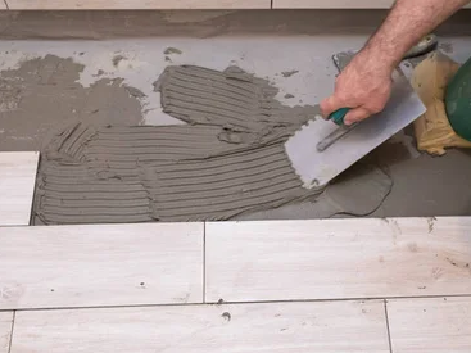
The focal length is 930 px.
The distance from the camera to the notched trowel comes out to 5 feet.
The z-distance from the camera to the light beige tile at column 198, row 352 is 5 feet.
